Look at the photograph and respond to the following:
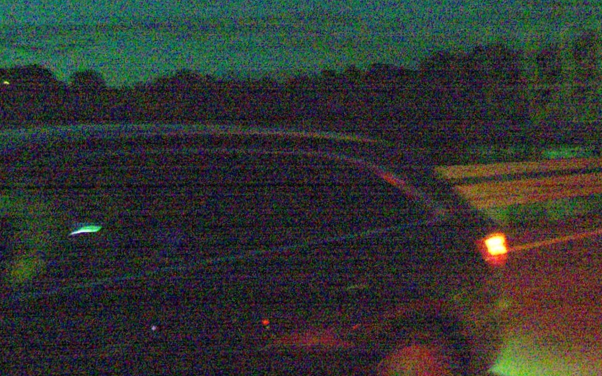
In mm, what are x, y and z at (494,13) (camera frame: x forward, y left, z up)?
(36777, -11405, 9820)

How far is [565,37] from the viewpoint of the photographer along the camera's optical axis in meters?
31.6

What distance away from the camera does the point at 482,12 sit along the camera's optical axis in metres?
38.2

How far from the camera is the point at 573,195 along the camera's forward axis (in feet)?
30.9

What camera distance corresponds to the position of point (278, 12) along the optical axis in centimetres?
251

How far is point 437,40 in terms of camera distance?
1527 inches

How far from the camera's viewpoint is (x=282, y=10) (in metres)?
2.57

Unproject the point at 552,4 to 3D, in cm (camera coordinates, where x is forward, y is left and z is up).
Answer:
(3232, -1325, 920)

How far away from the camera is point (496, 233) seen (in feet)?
95.0

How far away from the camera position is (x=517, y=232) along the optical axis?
27877 millimetres

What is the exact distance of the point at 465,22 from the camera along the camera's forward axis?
36652mm

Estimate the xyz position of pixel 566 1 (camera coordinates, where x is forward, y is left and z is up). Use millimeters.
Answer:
(31463, -13625, 9098)
